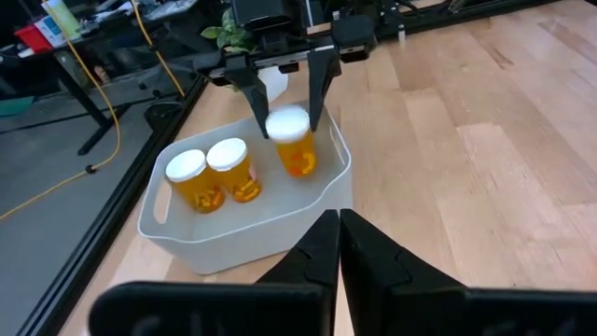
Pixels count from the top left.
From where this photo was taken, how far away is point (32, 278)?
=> 60.0 inches
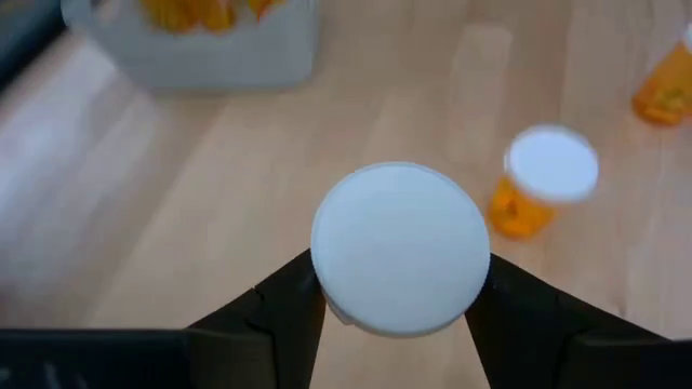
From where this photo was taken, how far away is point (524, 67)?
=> 12.0 inches
